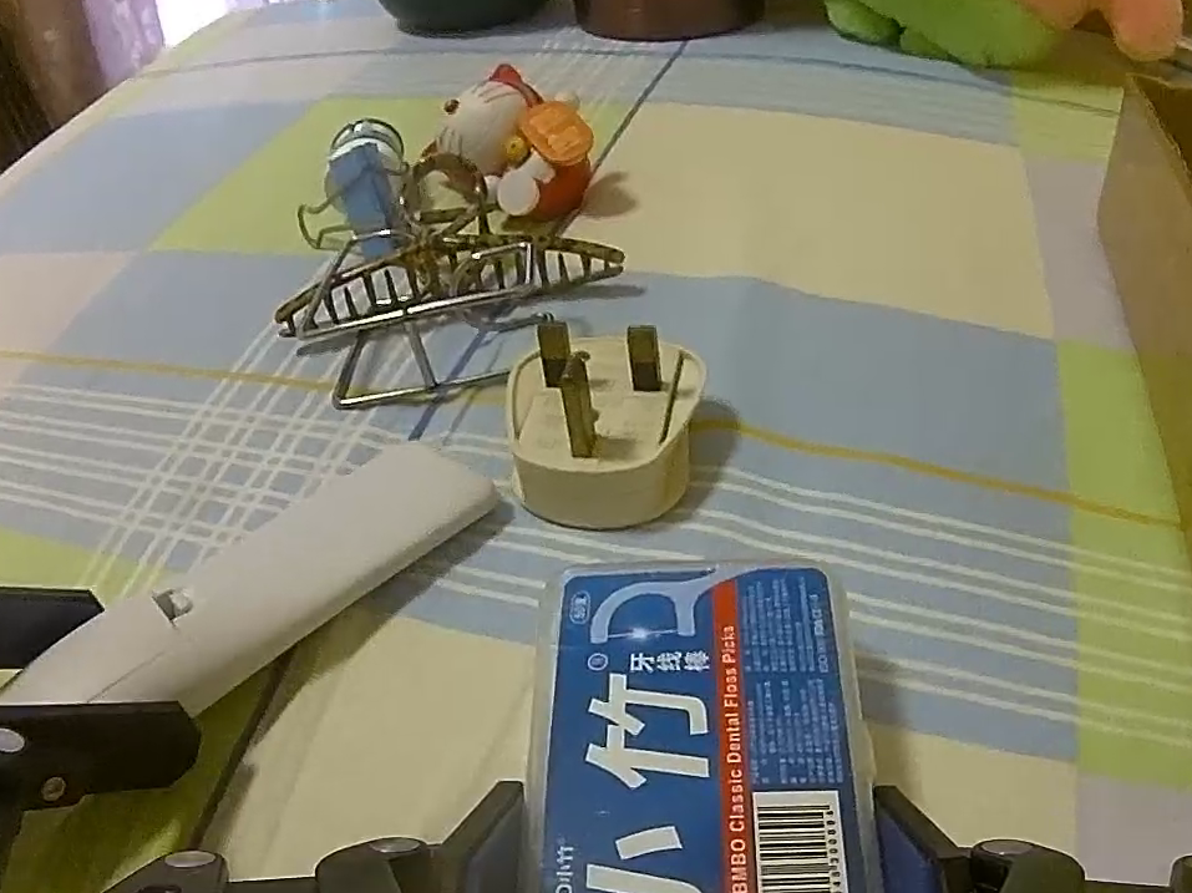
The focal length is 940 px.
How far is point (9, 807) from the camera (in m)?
0.119
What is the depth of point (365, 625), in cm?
20.3
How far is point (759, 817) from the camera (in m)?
0.124
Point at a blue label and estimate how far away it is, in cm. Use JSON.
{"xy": [703, 807], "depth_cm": 12.6}
